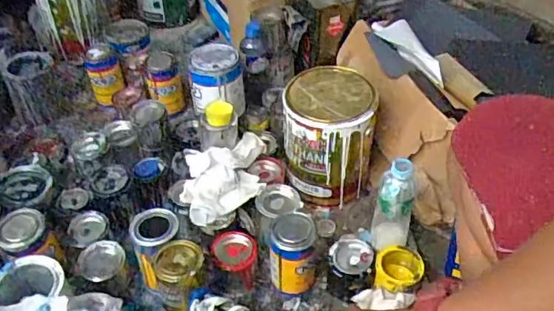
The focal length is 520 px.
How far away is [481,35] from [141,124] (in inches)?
28.74

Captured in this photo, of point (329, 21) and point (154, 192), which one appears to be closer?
point (154, 192)

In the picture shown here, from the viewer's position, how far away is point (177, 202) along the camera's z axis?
0.927 meters

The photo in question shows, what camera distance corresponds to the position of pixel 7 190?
0.873m

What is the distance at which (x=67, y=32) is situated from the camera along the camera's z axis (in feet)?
4.256

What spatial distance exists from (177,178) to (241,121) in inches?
6.75

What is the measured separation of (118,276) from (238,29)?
0.720 metres

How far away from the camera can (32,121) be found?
3.679 ft

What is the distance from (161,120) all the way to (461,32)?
66.0cm

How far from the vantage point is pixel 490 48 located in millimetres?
1116

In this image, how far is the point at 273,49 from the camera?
113.6 centimetres

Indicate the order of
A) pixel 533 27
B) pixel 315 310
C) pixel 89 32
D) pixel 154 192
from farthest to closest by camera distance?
1. pixel 89 32
2. pixel 533 27
3. pixel 154 192
4. pixel 315 310

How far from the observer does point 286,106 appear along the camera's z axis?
89.1 centimetres

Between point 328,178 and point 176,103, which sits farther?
point 176,103

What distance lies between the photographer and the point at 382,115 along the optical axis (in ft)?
3.311

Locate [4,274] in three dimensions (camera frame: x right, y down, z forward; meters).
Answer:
(-0.389, 0.170, 0.749)

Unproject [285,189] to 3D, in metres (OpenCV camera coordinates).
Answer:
(0.015, 0.059, 0.911)

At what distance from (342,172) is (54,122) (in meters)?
0.647

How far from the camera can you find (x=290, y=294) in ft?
2.796

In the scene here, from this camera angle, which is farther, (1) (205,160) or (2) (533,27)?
(2) (533,27)

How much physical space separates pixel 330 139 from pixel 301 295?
0.855 ft

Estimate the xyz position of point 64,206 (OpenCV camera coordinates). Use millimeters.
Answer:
(-369, 88, 909)

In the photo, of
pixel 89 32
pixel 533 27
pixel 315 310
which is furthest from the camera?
pixel 89 32
